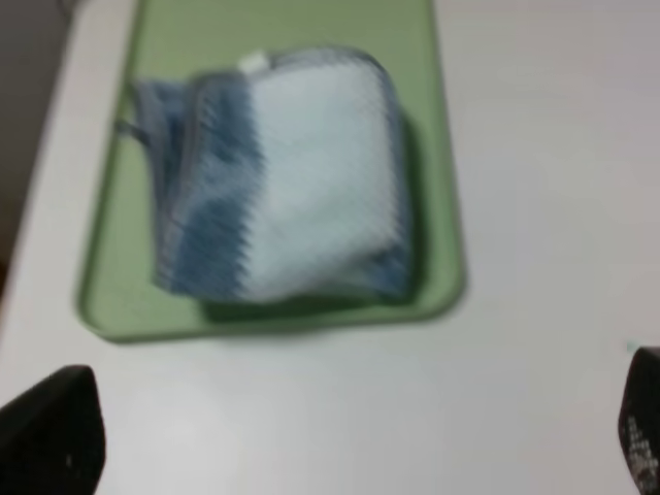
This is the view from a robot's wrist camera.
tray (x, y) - x=433, y=135
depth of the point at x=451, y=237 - 43.1 centimeters
